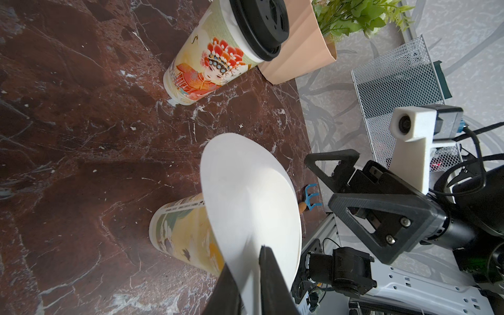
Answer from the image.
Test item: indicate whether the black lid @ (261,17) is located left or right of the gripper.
Right.
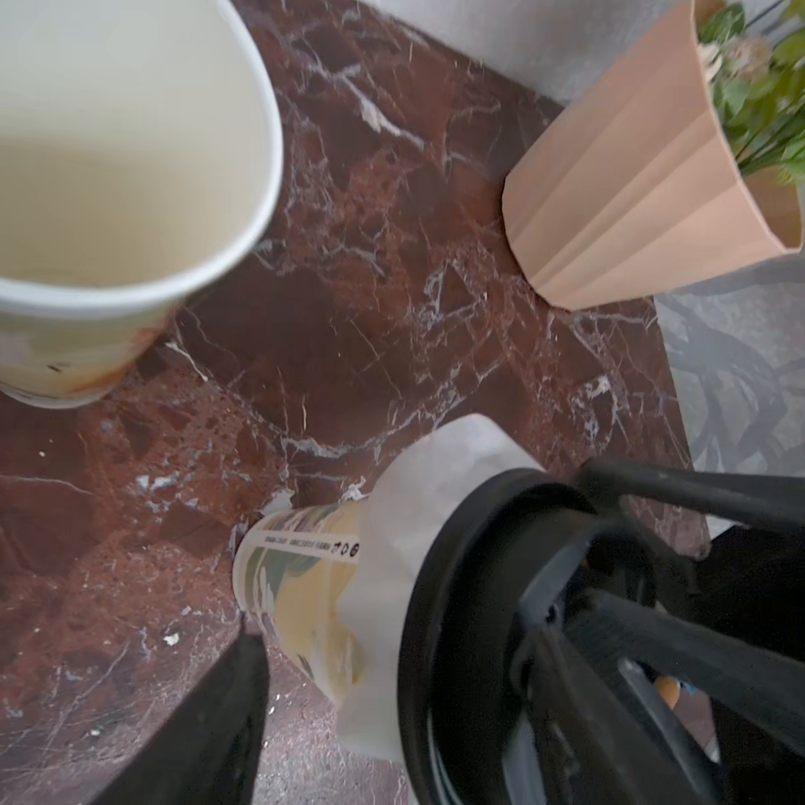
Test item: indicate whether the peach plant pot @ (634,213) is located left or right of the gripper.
Right.
